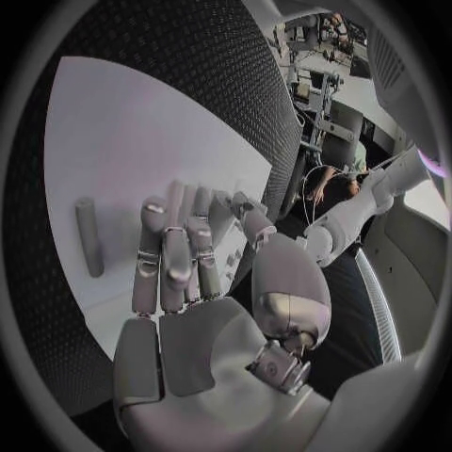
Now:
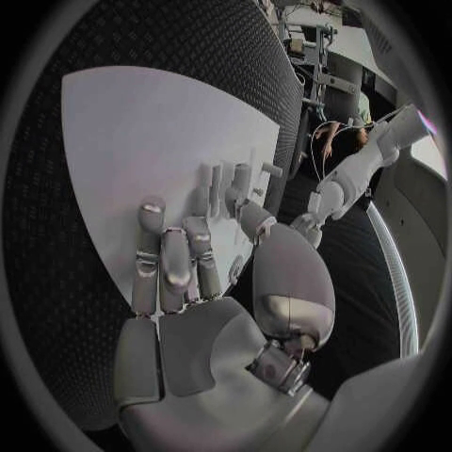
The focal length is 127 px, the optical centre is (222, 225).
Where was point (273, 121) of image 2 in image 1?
[266, 159]
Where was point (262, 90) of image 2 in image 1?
[259, 123]
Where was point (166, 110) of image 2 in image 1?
[134, 119]
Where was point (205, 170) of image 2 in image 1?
[175, 195]
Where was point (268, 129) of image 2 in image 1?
[260, 165]
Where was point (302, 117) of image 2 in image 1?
[299, 159]
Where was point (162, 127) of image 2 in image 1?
[127, 137]
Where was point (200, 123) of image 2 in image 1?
[173, 140]
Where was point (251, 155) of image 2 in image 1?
[236, 188]
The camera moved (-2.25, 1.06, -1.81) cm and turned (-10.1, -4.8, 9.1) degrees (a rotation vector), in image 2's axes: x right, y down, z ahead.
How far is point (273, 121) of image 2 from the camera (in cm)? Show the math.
Same point in image 1: (266, 159)
Lens distortion: too large to triangulate
Depth ≈ 23.7 cm
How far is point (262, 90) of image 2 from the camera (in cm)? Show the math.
Same point in image 1: (259, 123)
Lens distortion: too large to triangulate
Depth ≈ 16.2 cm
